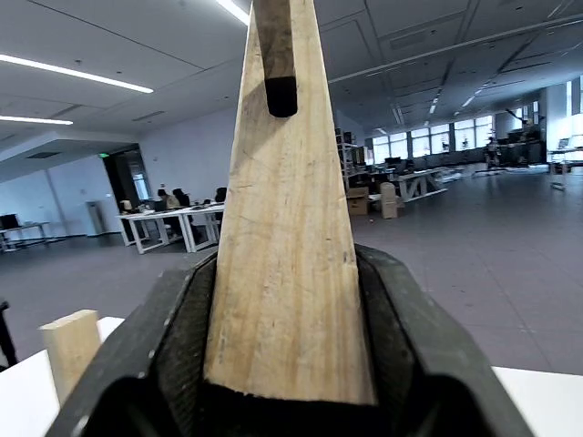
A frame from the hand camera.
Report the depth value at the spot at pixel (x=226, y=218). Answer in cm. 8.8 cm
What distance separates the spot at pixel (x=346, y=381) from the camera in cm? 6.6 cm
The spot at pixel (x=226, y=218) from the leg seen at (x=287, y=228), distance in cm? 2.0 cm
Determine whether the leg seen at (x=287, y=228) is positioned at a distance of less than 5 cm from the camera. no
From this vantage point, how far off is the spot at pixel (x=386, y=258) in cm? 7.5 cm
